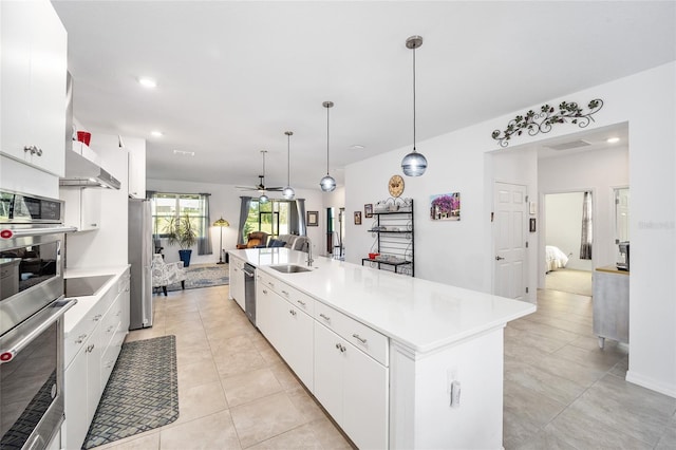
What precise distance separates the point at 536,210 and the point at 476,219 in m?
1.96

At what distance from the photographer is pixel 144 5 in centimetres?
173

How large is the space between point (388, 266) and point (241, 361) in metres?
3.33

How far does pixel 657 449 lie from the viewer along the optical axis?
1.75 m

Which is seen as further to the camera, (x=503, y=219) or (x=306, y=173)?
(x=306, y=173)

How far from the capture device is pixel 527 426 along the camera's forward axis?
6.34 feet

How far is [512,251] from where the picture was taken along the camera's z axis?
4.49 meters

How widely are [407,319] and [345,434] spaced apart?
0.92 metres

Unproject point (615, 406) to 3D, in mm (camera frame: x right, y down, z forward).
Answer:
(2085, 1362, 2148)

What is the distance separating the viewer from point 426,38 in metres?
2.05

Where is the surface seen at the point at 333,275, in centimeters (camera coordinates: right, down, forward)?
(-5, 48, 272)

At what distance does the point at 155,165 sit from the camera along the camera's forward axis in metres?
6.50

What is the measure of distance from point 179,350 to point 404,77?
3.59 metres

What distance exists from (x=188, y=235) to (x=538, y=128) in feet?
29.2

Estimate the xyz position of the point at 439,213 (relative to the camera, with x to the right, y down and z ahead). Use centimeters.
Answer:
(160, -17, 447)

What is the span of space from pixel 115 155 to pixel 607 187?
793 cm

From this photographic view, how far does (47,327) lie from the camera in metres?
1.10

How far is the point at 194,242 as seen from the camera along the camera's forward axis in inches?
350

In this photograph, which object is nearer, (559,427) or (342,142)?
(559,427)

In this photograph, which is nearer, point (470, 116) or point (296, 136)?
point (470, 116)

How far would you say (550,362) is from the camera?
2779mm

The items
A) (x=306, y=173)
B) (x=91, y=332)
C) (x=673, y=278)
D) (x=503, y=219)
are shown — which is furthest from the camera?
(x=306, y=173)

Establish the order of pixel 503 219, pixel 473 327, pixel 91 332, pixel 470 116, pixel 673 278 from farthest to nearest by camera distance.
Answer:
pixel 503 219 > pixel 470 116 > pixel 673 278 > pixel 91 332 > pixel 473 327
